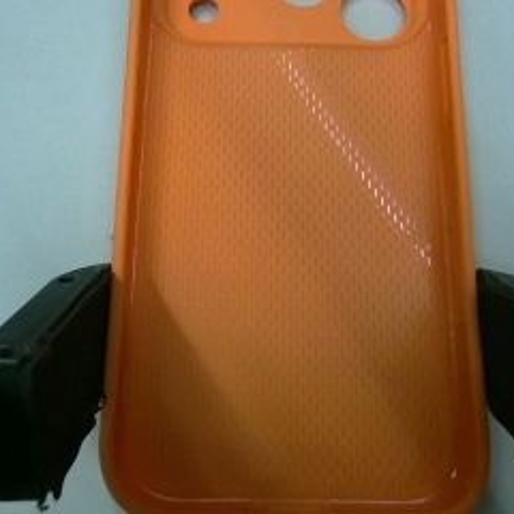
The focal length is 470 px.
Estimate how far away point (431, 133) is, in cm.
9.8
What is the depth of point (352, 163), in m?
0.097
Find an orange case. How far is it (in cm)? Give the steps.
Position in the image: (296, 382)
Edges: (114, 257), (472, 257)
Apparent size = 472 - 114 = 358 px
Actual size ≈ 6.7 cm
Distance from the camera = focal length · actual size / apparent size = 470 · 6.7 / 358 = 8.8 cm
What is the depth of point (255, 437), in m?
0.085
